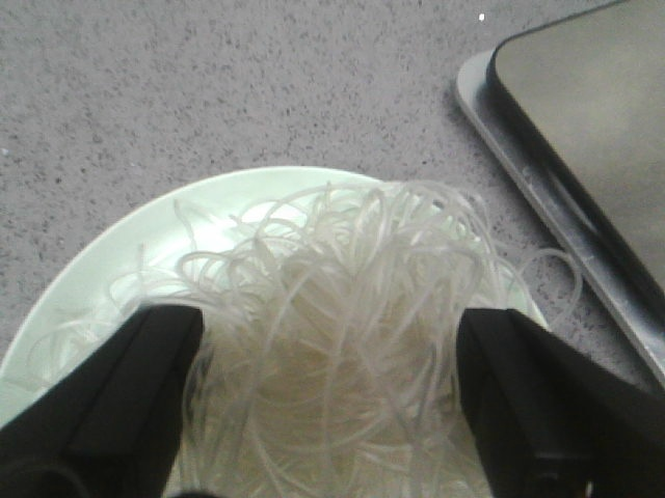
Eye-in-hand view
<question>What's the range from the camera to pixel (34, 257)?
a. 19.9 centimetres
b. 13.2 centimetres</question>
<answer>a</answer>
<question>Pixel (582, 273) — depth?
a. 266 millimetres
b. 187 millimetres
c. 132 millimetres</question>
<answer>b</answer>
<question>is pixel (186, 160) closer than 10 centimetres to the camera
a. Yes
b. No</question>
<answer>b</answer>
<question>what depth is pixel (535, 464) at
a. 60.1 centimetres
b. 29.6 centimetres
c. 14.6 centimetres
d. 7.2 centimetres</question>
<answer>d</answer>
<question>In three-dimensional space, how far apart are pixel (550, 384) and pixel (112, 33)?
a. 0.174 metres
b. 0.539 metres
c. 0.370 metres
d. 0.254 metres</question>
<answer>d</answer>
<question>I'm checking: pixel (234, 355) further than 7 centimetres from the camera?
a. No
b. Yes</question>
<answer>b</answer>
